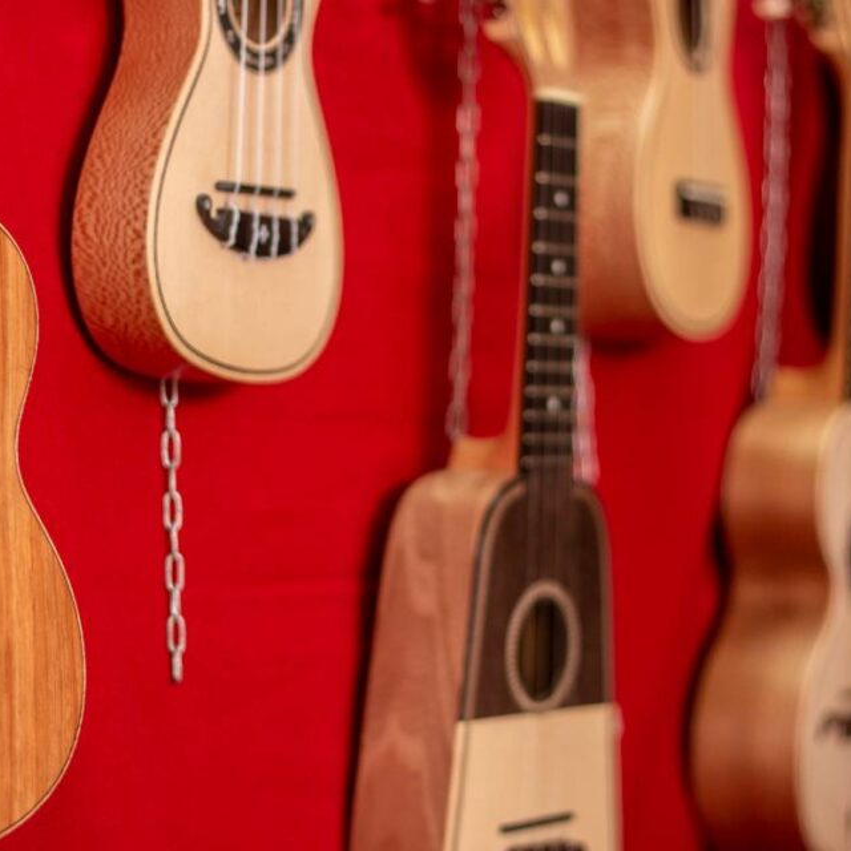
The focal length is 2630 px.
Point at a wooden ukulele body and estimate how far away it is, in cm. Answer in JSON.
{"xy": [806, 634], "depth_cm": 171.2}
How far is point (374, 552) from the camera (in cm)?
153.4
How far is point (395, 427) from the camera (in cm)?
154.5
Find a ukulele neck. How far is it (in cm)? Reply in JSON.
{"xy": [551, 297], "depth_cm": 150.6}
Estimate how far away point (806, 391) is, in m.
1.773
